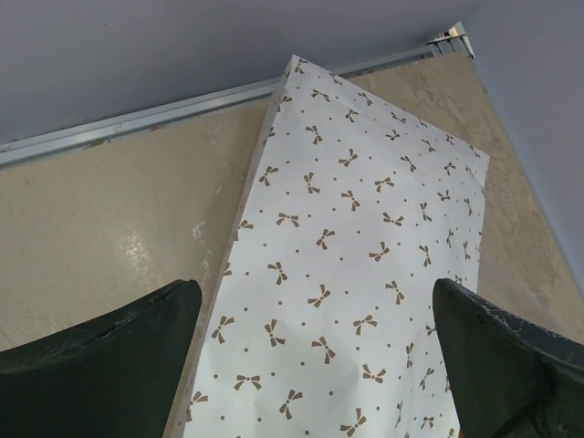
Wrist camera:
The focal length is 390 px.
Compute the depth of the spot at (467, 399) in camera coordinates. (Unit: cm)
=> 10.7 cm.
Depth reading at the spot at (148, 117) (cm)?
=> 42.9 cm.
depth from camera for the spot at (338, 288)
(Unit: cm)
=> 27.8 cm.
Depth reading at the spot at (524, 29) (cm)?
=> 51.7 cm.
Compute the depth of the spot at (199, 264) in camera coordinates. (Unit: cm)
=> 39.0 cm.
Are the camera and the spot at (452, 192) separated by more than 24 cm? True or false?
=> True.
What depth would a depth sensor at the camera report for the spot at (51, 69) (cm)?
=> 34.0 cm.
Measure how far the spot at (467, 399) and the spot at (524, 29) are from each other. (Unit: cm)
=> 58.6 cm.
